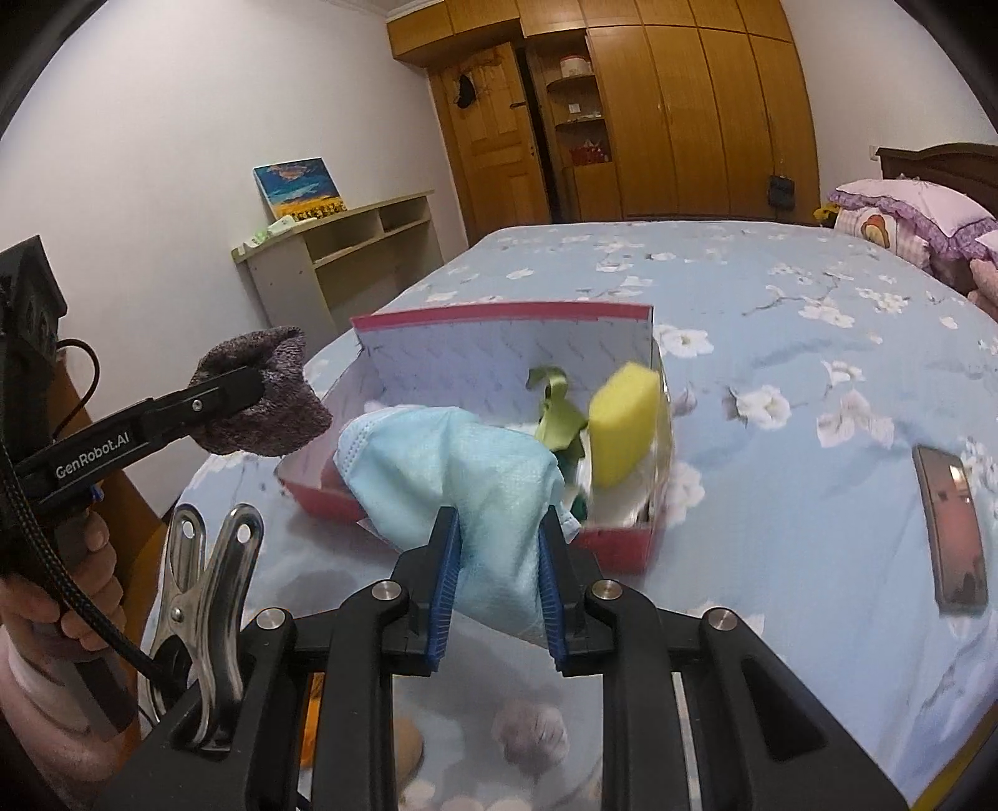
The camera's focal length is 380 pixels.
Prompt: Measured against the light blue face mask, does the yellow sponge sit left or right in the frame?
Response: Right.

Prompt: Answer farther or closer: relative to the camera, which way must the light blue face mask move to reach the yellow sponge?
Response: Farther.

